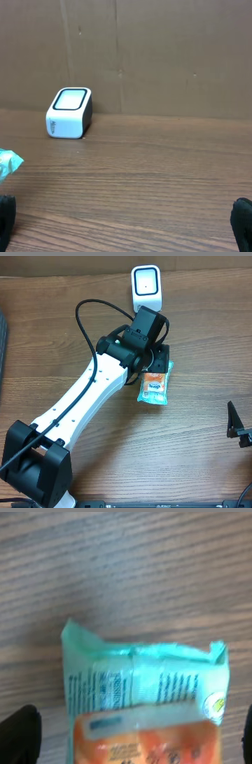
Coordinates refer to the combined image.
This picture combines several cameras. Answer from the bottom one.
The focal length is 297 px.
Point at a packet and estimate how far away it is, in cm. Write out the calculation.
Position in the image: (146, 698)
Endpoints: (65, 699), (226, 699)
Span in pixels = 226 − 65 = 161 px
True span ≈ 6.9 cm
Depth = focal length × true span ÷ span in pixels = 297 × 6.9 ÷ 161 = 12.7 cm
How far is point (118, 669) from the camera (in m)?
0.123
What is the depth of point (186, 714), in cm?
11.4
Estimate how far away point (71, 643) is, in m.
0.127
